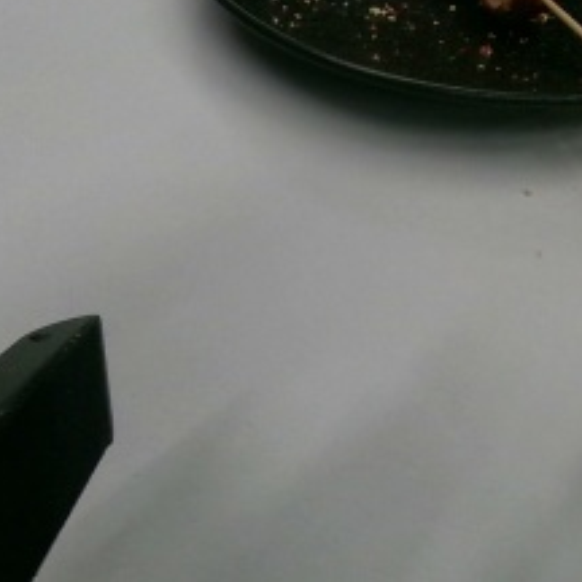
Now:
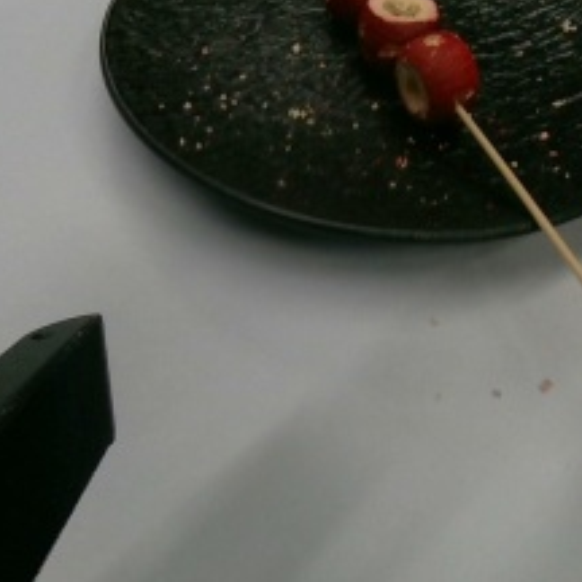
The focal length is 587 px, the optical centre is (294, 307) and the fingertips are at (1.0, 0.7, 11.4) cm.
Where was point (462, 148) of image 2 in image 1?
[543, 42]
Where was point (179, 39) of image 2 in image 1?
out of view
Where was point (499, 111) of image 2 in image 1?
[575, 13]
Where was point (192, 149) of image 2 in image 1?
[285, 26]
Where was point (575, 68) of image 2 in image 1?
out of view
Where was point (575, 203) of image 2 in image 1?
out of view
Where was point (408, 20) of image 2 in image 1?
out of view
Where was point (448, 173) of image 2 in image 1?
[533, 60]
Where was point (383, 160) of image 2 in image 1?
[468, 49]
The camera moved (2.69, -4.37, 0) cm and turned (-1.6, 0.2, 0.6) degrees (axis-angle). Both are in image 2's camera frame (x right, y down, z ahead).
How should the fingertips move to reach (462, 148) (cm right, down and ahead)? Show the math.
In image 1: (543, 42)
Lens distortion: small
Corrected for the turn = (543, 42) rotated by (1.6, -0.2, -0.6) degrees = (541, 20)
Disparity in y = 20 − 148 = -128 px
Pixels from centre = 20 − 307 = -287 px
Depth = (focal length × move down − pixels from centre × move ahead) / disparity = (587 × (-4.37) − (-287) × 0) / (-128) = (-2565.19 − 0) / (-128) = -2565.19 / (-128) = 20.0 cm
Right of the camera = (x − centre x) × depth / focal length = (462 − 294) × 20.0 / 587 = 5.7 cm
Down from the camera = (y − centre y) × depth / focal length = (148 − 307) × 20.0 / 587 = -5.4 cm
From the fingertips = (right, down, depth) − fingertips = (5.7, -5.4, 20.0) − (1.0, 0.7, 11.4) = (4.7, -6.1, 8.6) cm
Between the fingers? no
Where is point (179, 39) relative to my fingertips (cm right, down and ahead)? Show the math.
In image 1: out of view, so can't triangulate
Depth ≈ 21.6 cm
Right of the camera ≈ -4.3 cm
Down from the camera ≈ -10.0 cm
From the fingertips = (right, down, depth) − fingertips = (-4.3, -10.0, 21.6) − (1.0, 0.7, 11.4) = (-5.3, -10.7, 10.2) cm
Between the fingers? no
